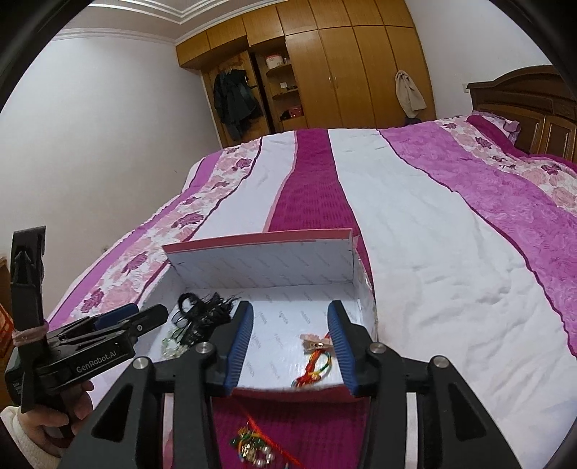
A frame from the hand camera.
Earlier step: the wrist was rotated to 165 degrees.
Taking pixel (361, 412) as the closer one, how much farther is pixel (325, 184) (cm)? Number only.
48
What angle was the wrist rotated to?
165 degrees
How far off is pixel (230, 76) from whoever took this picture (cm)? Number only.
220
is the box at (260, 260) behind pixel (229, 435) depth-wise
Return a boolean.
true
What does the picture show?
A black gripper is held over an open box with small items in it on a purple and white bedspread, with a wooden wardrobe and headboard behind.
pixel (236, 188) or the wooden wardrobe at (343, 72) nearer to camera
pixel (236, 188)
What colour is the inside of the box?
The inside of the box is white.
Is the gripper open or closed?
The gripper is open.
